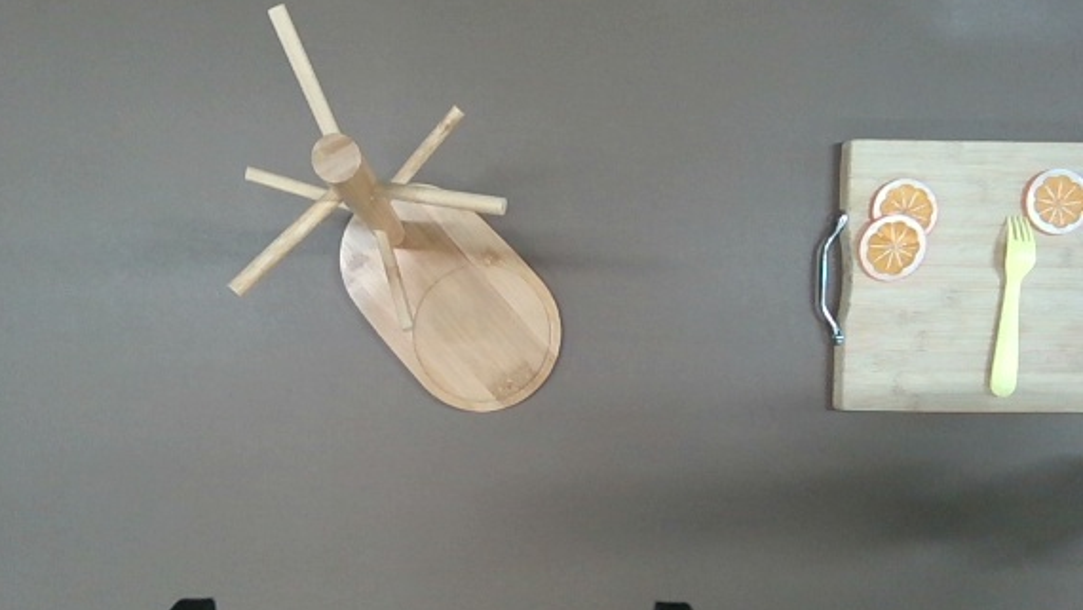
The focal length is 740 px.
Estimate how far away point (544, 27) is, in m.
0.64
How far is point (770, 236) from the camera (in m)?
0.66
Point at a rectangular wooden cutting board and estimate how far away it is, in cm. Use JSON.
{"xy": [916, 350], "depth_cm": 64.9}
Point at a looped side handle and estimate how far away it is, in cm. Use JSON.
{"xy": [823, 253], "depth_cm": 65.2}
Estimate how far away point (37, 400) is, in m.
0.65
